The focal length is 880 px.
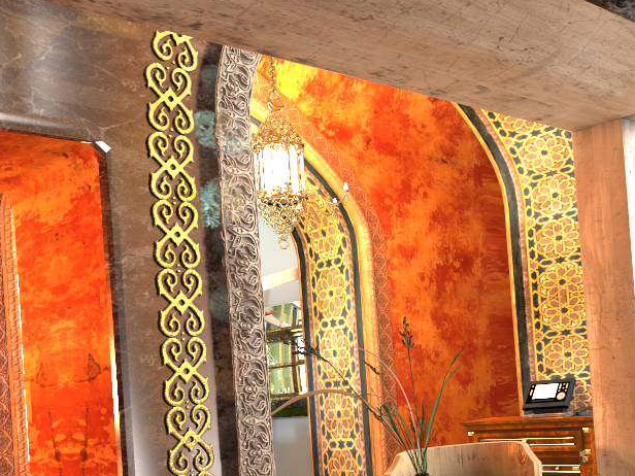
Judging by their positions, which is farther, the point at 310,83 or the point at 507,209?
the point at 310,83

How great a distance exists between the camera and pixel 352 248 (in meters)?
9.83

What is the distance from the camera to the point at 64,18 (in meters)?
4.53

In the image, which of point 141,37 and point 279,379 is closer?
point 141,37

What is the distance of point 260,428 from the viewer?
4655 mm

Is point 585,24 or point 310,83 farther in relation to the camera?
point 310,83

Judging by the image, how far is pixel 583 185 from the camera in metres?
3.68

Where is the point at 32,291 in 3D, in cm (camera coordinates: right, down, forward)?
(-152, 31, 513)

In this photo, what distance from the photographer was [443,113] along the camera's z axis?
1070 centimetres

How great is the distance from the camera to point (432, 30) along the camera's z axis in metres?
2.64

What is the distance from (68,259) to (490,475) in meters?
2.49

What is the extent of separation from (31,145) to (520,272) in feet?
15.4

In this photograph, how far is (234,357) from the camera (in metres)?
4.62

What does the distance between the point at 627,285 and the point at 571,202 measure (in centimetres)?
420

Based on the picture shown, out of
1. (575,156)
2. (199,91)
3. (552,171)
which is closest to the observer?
(575,156)

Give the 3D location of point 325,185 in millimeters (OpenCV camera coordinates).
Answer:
(80, -546, 9711)

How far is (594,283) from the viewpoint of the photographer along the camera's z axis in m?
3.59

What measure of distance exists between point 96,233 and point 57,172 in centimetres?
50

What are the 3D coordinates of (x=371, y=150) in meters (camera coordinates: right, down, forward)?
(0.59, -0.96, 10.04)

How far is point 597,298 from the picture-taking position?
11.7 ft

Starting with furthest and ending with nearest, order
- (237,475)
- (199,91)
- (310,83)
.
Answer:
(310,83), (199,91), (237,475)

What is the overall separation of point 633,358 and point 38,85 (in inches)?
116

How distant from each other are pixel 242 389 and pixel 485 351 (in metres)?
6.55
